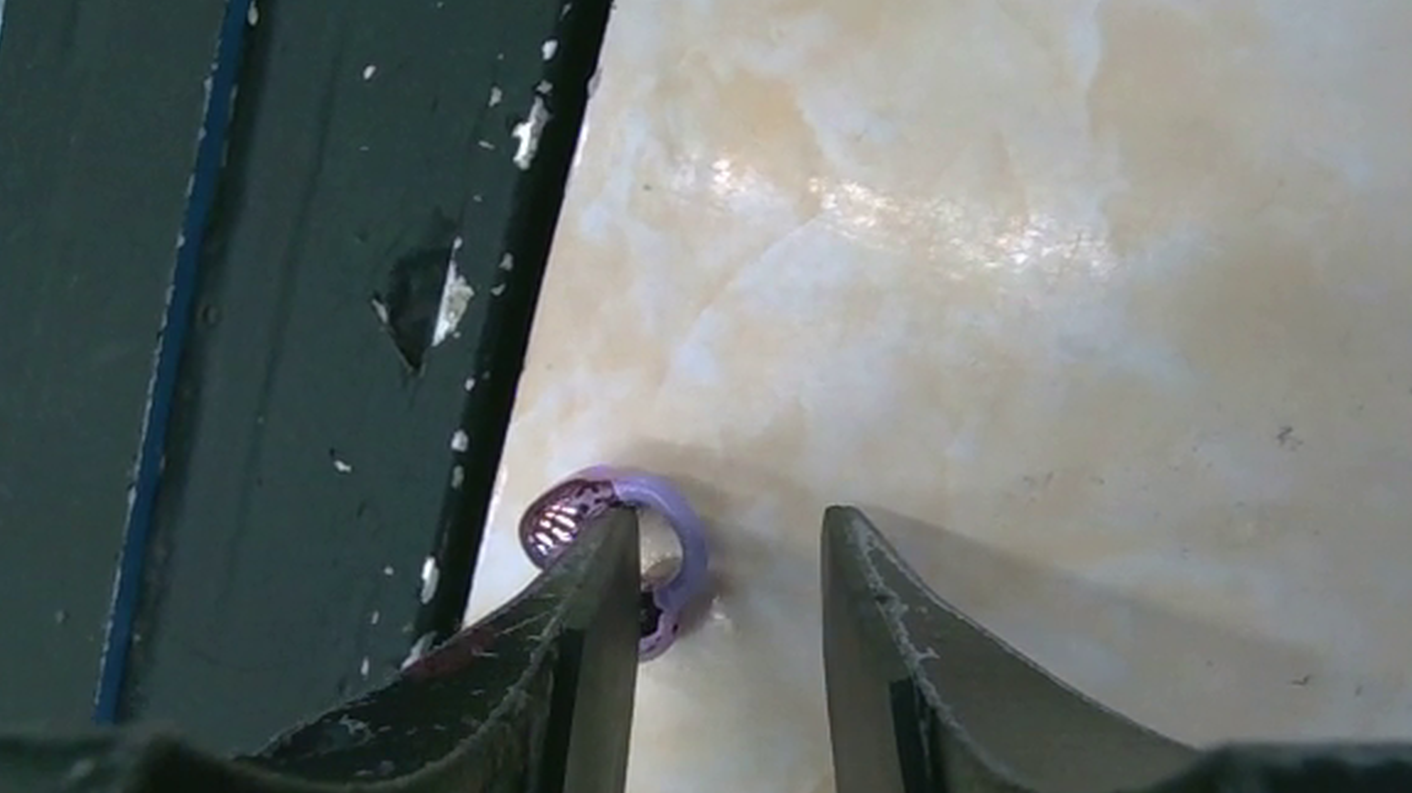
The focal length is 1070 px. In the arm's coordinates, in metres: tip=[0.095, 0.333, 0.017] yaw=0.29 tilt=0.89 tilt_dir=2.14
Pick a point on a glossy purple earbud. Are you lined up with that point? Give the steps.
Glossy purple earbud: at (617, 482)
Going straight down, the gripper lands at: (750, 528)
Offset right in the picture ~ -0.020 m
Offset up in the picture ~ 0.006 m
Picture right, in the arm's axes = (cos(yaw), sin(yaw)) = (cos(0.29), sin(0.29)) = (0.958, 0.286)
Picture up, in the arm's axes = (-sin(yaw), cos(yaw)) = (-0.286, 0.958)
Move = offset right * picture right + offset up * picture up = -0.020 * (0.958, 0.286) + 0.006 * (-0.286, 0.958) = (-0.021, 0.000) m
Target = tip + move = (0.095, 0.333) + (-0.021, 0.000) = (0.074, 0.333) m
Distance to move = sqrt((-0.021)**2 + 0.000**2) = 0.021 m
Lined up (within 0.02 m)? 0.021 >= 0.02, so no
